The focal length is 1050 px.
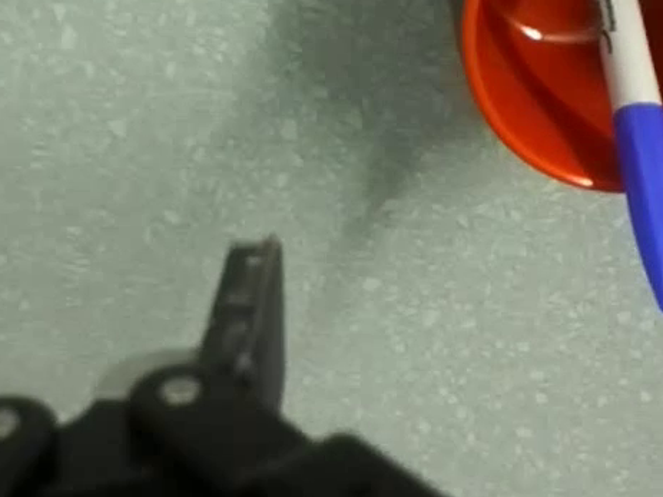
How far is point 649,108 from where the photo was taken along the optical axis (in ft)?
0.860

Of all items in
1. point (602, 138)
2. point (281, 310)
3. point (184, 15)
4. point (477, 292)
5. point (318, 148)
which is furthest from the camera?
point (477, 292)

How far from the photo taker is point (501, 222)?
37.0 centimetres

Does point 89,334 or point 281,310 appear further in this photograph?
point 89,334

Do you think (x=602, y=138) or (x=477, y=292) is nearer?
(x=602, y=138)

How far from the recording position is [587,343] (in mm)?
398

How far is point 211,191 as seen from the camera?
0.363m

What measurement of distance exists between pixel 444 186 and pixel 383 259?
3.6 cm

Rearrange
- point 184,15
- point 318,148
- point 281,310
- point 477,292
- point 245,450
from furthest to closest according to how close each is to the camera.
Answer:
point 477,292 > point 318,148 > point 184,15 > point 281,310 > point 245,450

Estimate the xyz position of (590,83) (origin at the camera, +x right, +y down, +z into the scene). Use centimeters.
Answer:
(7.8, -5.0, 31.3)

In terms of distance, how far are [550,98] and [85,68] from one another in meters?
0.149

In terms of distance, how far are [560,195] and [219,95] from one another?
0.123 m

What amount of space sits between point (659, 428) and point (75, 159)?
24.6 centimetres

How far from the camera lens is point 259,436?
0.109 metres

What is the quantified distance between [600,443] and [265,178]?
17.6 cm

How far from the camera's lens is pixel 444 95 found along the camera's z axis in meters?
0.346

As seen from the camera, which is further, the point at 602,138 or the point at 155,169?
the point at 155,169

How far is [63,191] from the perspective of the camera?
36.2 centimetres

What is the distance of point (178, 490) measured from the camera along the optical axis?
0.113 meters

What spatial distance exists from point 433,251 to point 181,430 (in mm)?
271

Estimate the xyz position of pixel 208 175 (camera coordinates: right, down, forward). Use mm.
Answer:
(-42, -25, 360)

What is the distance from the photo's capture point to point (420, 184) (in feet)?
1.189

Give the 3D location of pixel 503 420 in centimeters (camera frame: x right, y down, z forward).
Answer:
(6.7, 6.7, 41.7)
